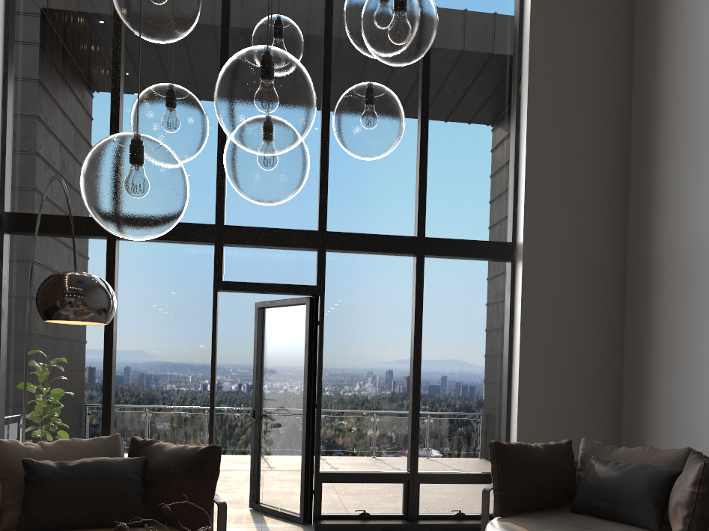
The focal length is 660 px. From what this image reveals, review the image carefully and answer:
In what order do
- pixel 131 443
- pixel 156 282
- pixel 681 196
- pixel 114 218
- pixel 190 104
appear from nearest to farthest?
pixel 114 218
pixel 190 104
pixel 131 443
pixel 681 196
pixel 156 282

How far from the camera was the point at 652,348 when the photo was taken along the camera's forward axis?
5.28 m

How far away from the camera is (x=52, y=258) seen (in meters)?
5.47

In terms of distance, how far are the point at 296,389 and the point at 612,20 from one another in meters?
4.24

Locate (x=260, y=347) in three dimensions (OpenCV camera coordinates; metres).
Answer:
(-0.89, 0.77, 6.19)

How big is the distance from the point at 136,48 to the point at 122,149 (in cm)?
480

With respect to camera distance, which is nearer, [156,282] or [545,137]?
[156,282]

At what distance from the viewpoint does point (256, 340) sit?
6172mm

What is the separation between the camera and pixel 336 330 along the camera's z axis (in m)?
5.67

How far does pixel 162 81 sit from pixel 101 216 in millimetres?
4670

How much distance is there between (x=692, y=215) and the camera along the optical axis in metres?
4.99

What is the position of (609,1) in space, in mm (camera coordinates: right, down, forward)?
(2227, -2262, 6173)

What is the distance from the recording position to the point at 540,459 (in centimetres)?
431

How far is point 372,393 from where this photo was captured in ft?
18.4

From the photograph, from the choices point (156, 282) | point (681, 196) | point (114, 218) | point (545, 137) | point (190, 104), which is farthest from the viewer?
point (545, 137)

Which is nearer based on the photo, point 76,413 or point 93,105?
point 76,413

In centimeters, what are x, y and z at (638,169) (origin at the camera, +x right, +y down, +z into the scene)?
(243, -81, 582)

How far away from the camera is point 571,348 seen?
5641 mm

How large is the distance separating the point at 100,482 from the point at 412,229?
11.2 feet

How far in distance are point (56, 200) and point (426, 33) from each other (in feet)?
15.4

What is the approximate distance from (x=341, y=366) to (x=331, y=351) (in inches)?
6.5

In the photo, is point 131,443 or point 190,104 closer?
point 190,104

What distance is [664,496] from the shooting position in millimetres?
3782
